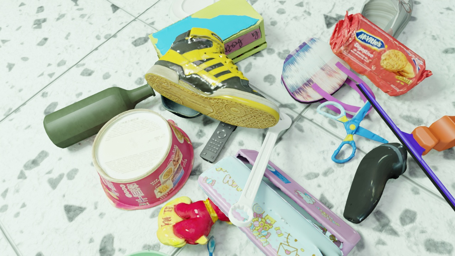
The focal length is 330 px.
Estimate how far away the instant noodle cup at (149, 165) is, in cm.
56.5
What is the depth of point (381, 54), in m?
0.527
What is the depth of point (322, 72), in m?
0.562
